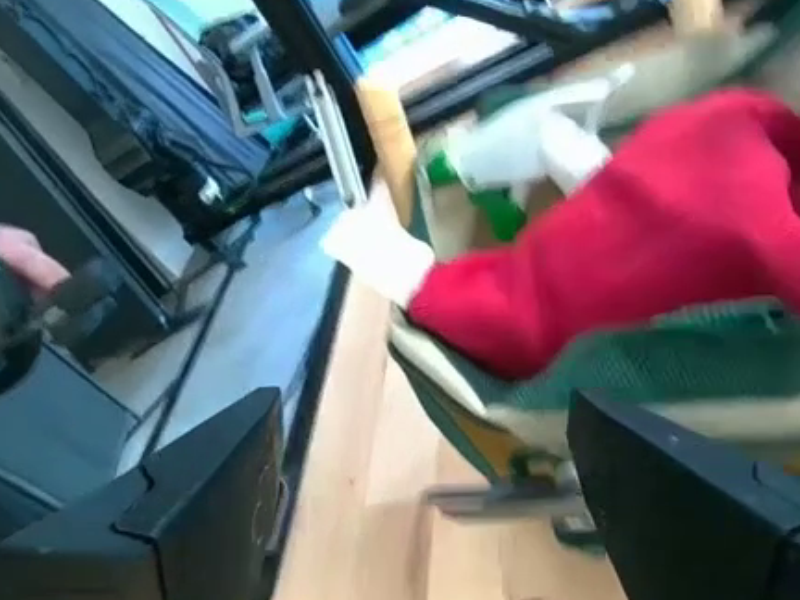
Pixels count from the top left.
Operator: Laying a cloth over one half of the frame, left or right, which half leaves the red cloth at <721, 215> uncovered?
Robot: Left.
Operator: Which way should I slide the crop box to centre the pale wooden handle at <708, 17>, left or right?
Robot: Right.
